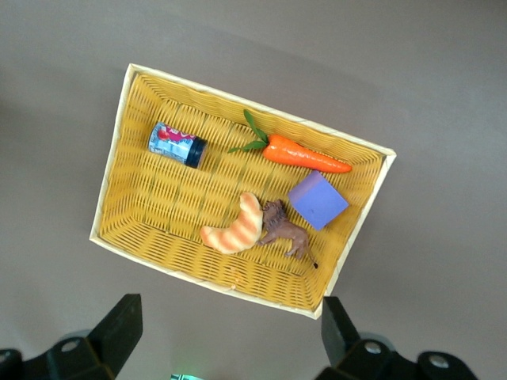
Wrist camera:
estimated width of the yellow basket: 380 millimetres
